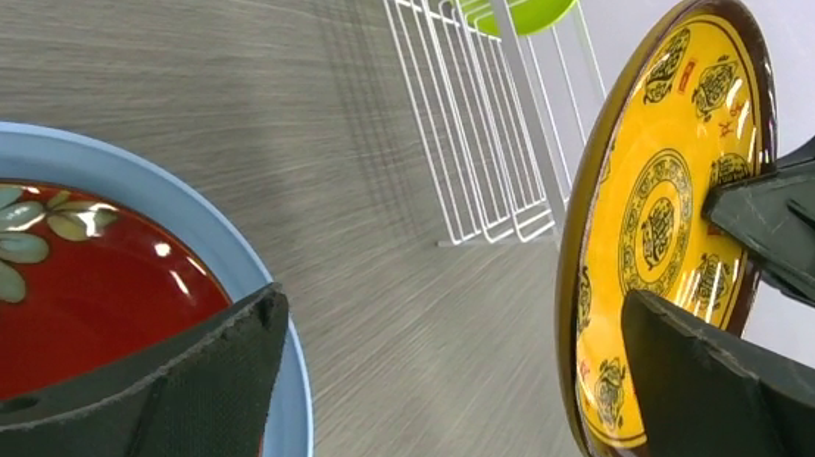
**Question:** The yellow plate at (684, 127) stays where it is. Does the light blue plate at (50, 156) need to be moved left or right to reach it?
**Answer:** right

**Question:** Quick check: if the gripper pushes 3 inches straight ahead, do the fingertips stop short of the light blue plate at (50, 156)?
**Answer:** no

